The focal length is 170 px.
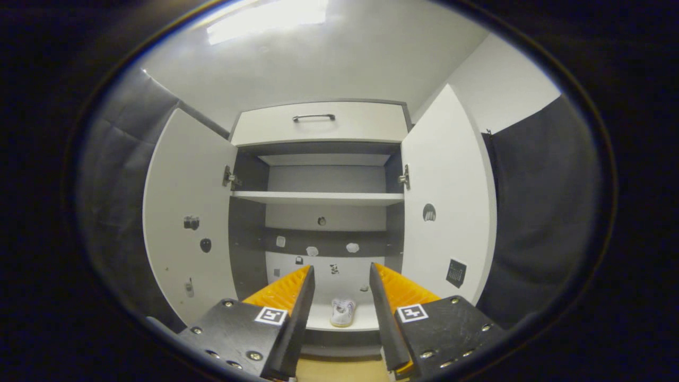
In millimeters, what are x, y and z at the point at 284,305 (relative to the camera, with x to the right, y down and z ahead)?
(-33, 75, 77)

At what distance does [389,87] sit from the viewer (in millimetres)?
1462

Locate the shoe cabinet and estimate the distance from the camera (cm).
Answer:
(319, 123), 41.5 cm

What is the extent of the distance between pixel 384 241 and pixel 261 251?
0.494 meters

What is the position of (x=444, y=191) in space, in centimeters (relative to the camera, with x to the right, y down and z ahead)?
(15.4, -0.5, 22.0)

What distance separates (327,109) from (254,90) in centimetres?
161.7

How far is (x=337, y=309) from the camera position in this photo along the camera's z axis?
47.6 cm

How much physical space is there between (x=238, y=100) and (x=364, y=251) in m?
2.078

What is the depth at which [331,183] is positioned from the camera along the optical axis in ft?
2.180

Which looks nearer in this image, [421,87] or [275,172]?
[275,172]

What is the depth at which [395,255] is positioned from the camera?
46.1 centimetres

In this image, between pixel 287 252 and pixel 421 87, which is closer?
pixel 287 252

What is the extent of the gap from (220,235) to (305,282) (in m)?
0.380

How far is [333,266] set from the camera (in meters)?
0.615

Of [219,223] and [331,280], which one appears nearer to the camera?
[219,223]

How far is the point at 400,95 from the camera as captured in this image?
157.5 cm

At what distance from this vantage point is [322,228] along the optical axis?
0.649m

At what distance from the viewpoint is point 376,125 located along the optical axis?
409 millimetres
